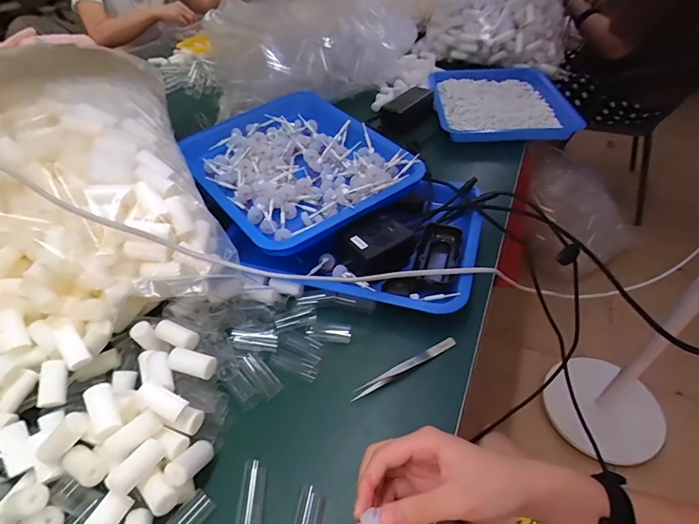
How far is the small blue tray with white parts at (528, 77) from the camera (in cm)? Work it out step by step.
Edge pixels: (433, 108), (571, 104)
Physical span across the line of sight ≈ 30.5 cm
Apparent span = √((571 − 433)² + (108 − 104)²) = 138 px
Focal length ≈ 390 px
Distance from the camera = focal length × physical span ÷ apparent span = 390 × 30.5 ÷ 138 = 86.2 cm
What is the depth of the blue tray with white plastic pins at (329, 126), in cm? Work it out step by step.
Edge pixels: (180, 142), (425, 173)
Physical span across the line of sight ≈ 36.4 cm
Apparent span = √((425 − 180)² + (173 − 142)²) = 247 px
Distance from the camera = focal length × physical span ÷ apparent span = 390 × 36.4 ÷ 247 = 57.5 cm
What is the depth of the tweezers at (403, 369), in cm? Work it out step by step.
Edge pixels: (350, 400), (456, 341)
Physical span across the line of sight ≈ 12.6 cm
Apparent span = √((456 − 350)² + (400 − 341)²) = 121 px
Distance from the camera = focal length × physical span ÷ apparent span = 390 × 12.6 ÷ 121 = 40.6 cm
